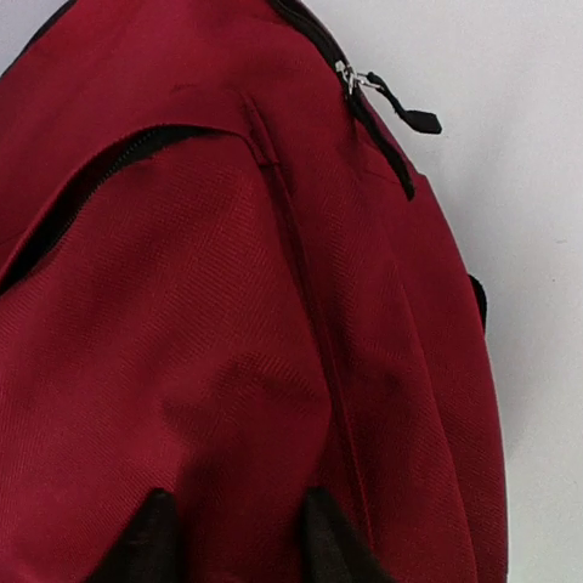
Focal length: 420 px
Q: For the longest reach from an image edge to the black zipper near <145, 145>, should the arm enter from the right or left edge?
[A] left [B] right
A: B
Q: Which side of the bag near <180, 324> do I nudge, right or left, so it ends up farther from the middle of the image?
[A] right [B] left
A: A
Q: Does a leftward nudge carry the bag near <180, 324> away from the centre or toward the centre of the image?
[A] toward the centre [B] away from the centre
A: B
